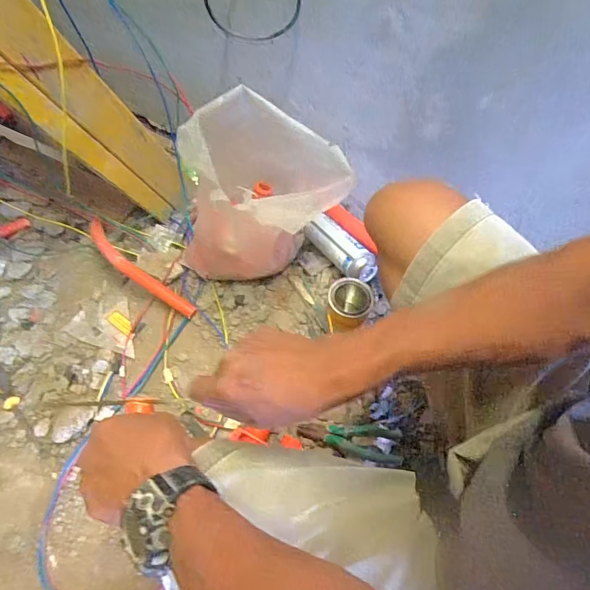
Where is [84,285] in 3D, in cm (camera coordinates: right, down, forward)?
(-44.8, -1.9, 91.1)

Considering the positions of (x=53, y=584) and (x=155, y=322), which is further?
(x=155, y=322)

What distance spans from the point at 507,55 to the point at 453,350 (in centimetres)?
42.9

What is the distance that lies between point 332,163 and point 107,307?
0.536 meters

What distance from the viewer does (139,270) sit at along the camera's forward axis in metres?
0.866

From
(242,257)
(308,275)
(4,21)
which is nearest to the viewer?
(4,21)

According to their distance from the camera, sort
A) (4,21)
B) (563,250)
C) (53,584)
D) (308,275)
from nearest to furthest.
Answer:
(563,250) < (4,21) < (53,584) < (308,275)

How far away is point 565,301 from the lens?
332mm

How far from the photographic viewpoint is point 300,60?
71.8 cm

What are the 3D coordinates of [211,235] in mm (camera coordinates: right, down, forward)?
(-149, -106, 765)

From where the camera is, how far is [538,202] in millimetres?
657

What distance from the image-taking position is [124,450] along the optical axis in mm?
367

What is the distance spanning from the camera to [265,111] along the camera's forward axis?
68.5cm

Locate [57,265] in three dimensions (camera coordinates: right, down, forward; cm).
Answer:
(-52.6, -6.6, 94.6)

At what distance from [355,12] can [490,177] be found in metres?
0.326

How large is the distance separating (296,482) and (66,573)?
459 mm

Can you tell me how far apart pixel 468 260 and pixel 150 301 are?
642 millimetres

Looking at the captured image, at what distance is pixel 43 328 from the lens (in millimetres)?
861

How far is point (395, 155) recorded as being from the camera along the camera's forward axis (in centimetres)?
74.9

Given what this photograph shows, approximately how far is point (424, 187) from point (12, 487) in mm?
764

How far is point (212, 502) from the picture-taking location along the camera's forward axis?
29.6 centimetres

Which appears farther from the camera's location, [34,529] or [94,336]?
[94,336]

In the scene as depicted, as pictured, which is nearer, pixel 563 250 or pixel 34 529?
pixel 563 250
